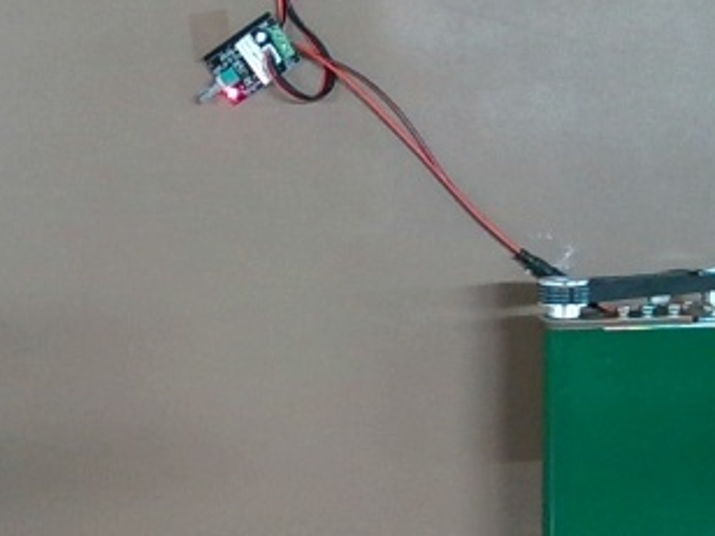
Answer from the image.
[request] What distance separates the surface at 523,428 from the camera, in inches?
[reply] 23 in
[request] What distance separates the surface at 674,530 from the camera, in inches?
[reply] 21 in
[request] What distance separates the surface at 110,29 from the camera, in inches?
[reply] 21 in
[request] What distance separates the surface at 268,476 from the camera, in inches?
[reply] 23 in
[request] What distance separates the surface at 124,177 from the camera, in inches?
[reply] 22 in
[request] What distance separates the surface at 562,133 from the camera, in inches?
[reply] 23 in
